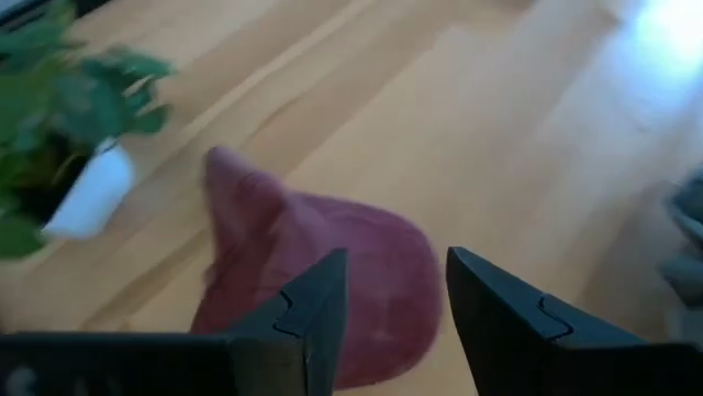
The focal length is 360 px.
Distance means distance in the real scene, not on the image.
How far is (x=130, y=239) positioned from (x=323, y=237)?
15.2 centimetres

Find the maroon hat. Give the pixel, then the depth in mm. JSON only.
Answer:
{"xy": [387, 281], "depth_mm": 252}

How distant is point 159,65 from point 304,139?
0.416 feet

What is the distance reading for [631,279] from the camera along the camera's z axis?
0.341 m

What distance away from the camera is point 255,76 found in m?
0.334

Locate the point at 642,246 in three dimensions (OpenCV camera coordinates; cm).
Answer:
(29.0, 4.5, 35.5)

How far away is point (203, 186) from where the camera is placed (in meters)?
0.294

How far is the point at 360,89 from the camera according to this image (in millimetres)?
350

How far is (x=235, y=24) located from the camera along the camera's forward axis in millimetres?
346

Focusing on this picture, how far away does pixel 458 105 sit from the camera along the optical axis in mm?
366

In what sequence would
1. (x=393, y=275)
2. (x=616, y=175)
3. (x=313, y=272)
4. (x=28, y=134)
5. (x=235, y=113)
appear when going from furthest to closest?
(x=616, y=175) → (x=235, y=113) → (x=393, y=275) → (x=28, y=134) → (x=313, y=272)

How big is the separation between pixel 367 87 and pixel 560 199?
0.224 meters

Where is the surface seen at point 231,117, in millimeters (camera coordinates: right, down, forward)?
(-110, -75, 317)

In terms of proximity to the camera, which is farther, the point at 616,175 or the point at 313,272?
the point at 616,175

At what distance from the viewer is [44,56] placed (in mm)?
186

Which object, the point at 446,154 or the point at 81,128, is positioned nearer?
the point at 81,128

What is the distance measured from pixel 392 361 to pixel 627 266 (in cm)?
26.4

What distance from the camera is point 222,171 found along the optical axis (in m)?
0.260
